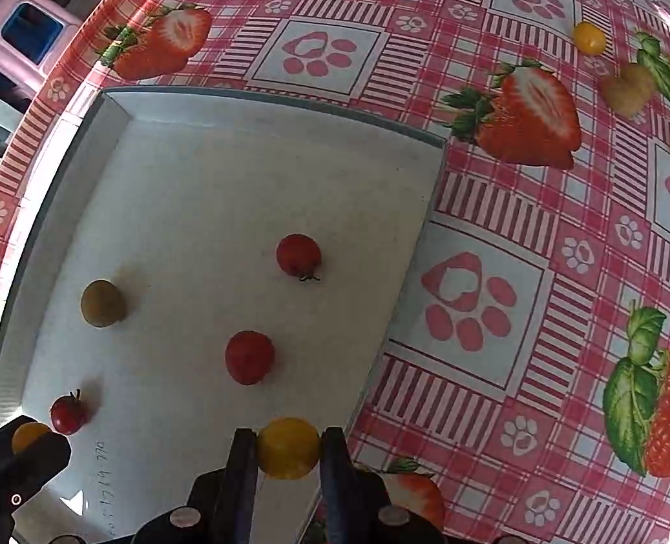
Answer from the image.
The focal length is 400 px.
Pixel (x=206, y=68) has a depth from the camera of 9.3 inches.
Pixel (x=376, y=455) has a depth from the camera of 6.5 inches.
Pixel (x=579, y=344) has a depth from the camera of 6.5 inches.
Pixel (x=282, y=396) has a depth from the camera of 6.9 inches.
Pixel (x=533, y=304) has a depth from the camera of 6.8 inches.
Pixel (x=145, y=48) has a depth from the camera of 9.6 inches.
